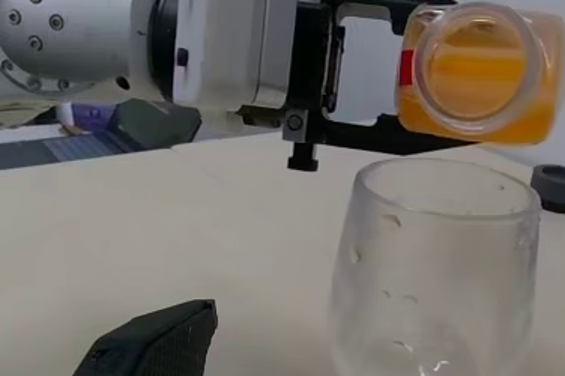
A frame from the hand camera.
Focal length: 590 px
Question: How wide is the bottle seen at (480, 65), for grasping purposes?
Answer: about 55 millimetres

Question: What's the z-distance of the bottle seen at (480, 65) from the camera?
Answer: about 192 millimetres

